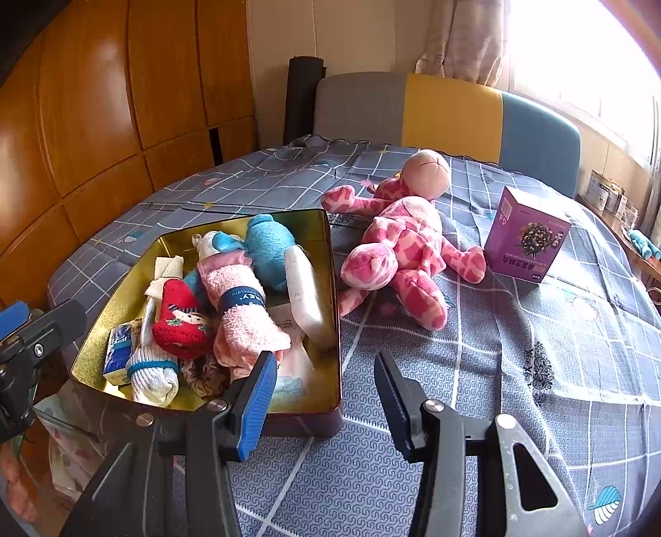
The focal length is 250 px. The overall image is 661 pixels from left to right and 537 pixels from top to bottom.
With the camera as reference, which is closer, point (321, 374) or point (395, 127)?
point (321, 374)

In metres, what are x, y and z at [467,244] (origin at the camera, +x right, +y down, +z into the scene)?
(0.216, -0.067, 0.338)

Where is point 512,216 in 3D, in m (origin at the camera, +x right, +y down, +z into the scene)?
(0.240, -0.093, 0.251)

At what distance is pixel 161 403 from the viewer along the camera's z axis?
168mm

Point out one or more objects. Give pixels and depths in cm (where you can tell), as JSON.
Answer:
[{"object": "purple carton", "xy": [524, 236], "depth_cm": 25.5}, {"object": "gold tin box", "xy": [326, 264]}, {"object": "red sock", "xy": [177, 322], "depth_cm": 19.7}, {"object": "teal plush", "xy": [268, 243], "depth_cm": 26.3}, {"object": "pink spotted plush giraffe", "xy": [405, 243], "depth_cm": 24.3}, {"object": "pink rolled towel", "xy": [243, 314], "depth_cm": 18.9}]

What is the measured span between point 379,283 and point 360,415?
114 mm

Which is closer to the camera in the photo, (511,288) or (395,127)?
(511,288)

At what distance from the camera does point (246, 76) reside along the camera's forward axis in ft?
3.282

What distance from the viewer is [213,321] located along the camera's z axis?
8.81 inches

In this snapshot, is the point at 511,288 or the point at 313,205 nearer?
the point at 511,288

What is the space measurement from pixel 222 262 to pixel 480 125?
0.946 m

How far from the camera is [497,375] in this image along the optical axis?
0.634 feet

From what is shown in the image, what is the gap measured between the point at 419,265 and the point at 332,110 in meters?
0.934

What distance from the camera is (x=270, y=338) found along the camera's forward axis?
0.179 m

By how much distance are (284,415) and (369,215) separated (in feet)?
0.916

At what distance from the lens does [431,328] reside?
226 mm

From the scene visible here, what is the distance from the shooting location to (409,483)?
0.138 m

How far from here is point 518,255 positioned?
0.910 feet
